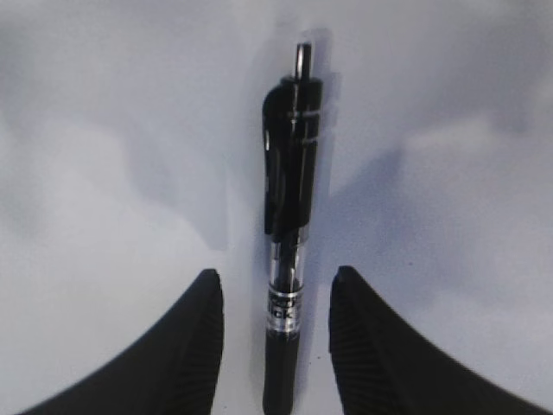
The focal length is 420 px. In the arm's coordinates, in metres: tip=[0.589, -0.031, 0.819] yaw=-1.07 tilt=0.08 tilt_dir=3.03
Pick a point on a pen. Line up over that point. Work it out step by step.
Pen: at (289, 199)
Spot straight below the gripper: (275, 254)
Error right in the image ≈ 0.004 m
Error up in the image ≈ 0.020 m
Image right, in the arm's axes = (cos(yaw), sin(yaw)) = (cos(-1.07), sin(-1.07)) = (0.480, -0.877)
Image up, in the arm's axes = (-sin(yaw), cos(yaw)) = (0.877, 0.480)
Move = error right × image right + error up × image up = 0.004 × (0.480, -0.877) + 0.020 × (0.877, 0.480) = (0.019, 0.006) m
New position = tip + move = (0.589, -0.031) + (0.019, 0.006) = (0.608, -0.025) m
Distance to move = √(0.019² + 0.006²) = 0.01992 m
Lined up before moving (within 0.02 m)? 0.01992 < 0.02, so yes
